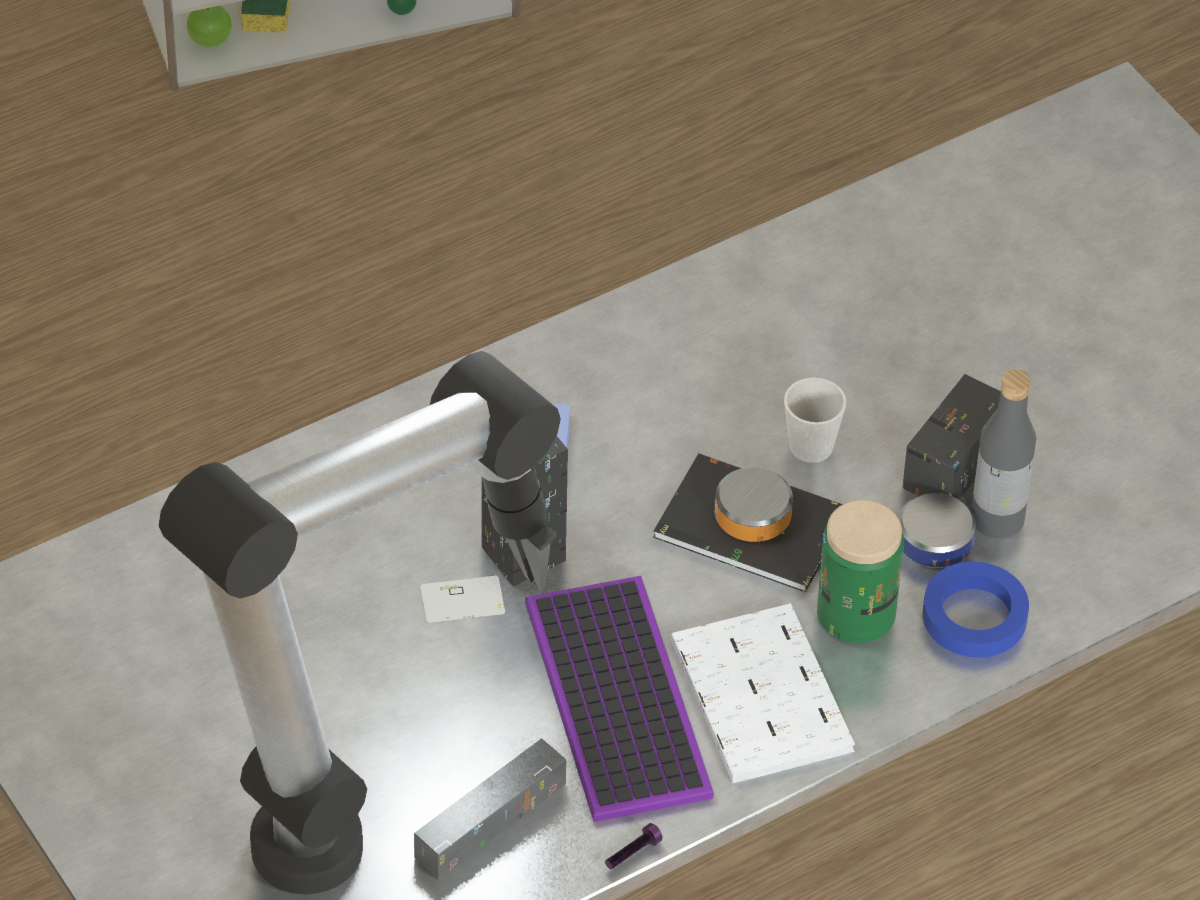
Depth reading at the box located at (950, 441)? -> 4.92 meters
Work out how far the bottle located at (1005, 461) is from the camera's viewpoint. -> 4.83 meters
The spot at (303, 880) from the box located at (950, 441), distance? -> 0.89 meters
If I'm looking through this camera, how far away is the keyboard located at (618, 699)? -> 4.75 meters
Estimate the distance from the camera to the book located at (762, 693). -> 4.76 meters
